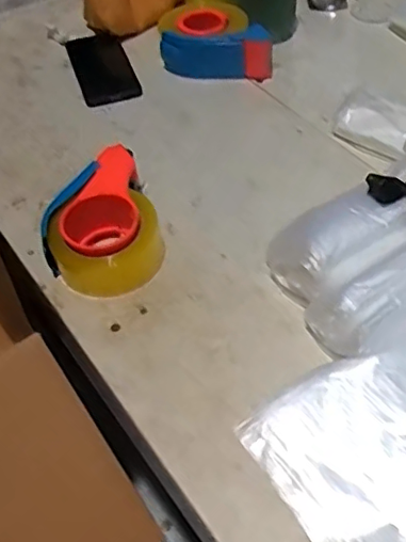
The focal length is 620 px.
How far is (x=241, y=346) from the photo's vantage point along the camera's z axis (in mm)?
582

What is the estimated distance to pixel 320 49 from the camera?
95.4 centimetres

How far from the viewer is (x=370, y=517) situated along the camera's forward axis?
463 millimetres

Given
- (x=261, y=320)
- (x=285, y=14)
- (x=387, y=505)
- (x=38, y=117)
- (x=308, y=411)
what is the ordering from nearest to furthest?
(x=387, y=505) < (x=308, y=411) < (x=261, y=320) < (x=38, y=117) < (x=285, y=14)

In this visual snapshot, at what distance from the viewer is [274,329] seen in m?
0.594

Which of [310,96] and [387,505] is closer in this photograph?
[387,505]

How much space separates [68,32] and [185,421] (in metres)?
0.672

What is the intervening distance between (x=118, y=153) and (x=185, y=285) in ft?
0.552

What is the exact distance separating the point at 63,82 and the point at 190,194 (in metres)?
0.295

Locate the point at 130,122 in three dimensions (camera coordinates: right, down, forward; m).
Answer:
(-0.095, -0.197, 0.822)

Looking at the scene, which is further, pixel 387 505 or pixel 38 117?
pixel 38 117

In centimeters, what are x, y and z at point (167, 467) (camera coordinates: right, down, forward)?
(-2.8, 16.1, 51.1)

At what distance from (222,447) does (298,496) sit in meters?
0.076

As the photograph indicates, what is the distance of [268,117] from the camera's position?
0.815 meters

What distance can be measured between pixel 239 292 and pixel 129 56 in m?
0.472

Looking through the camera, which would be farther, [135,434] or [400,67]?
[400,67]

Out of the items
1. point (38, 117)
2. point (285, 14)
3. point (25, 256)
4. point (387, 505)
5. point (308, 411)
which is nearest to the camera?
point (387, 505)

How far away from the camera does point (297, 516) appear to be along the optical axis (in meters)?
0.475

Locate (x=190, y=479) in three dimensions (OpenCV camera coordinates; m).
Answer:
(-0.010, 0.169, 0.504)

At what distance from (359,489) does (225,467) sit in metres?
0.109

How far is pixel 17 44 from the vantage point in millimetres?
957

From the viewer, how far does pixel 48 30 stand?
3.113 feet

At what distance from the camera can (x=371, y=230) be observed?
23.45 inches
